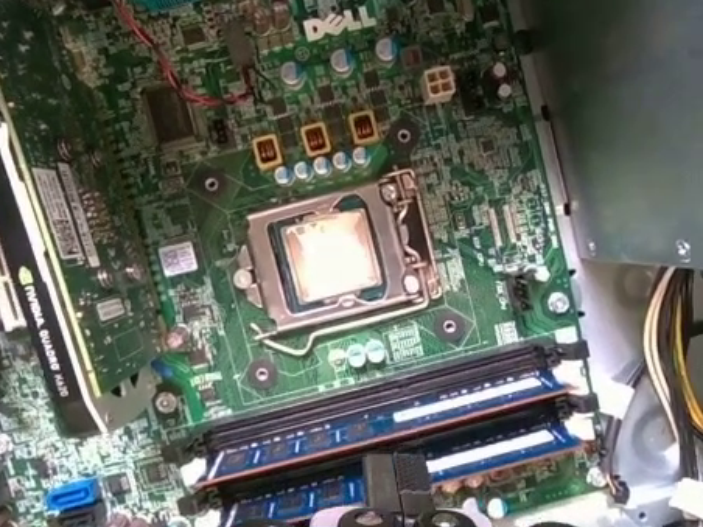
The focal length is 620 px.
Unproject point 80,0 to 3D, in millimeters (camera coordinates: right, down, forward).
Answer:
(-99, -95, 224)

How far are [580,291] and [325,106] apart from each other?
12.5 cm

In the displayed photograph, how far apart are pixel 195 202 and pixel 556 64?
0.468 feet

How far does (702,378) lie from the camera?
0.252 m

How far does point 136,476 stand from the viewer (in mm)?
236

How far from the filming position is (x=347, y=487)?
0.713 feet

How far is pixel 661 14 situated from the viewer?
158 mm

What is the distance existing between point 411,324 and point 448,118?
79 millimetres

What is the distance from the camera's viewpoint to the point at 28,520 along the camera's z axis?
0.771 feet

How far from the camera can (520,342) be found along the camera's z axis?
23.7 centimetres

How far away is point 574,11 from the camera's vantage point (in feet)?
0.673

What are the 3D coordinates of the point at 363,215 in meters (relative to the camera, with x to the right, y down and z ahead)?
(0.004, -0.018, 0.231)

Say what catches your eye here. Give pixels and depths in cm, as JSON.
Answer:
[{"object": "expansion card", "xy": [31, 266], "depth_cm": 16.3}]

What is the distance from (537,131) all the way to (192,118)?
5.24 inches

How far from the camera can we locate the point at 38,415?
0.766 ft
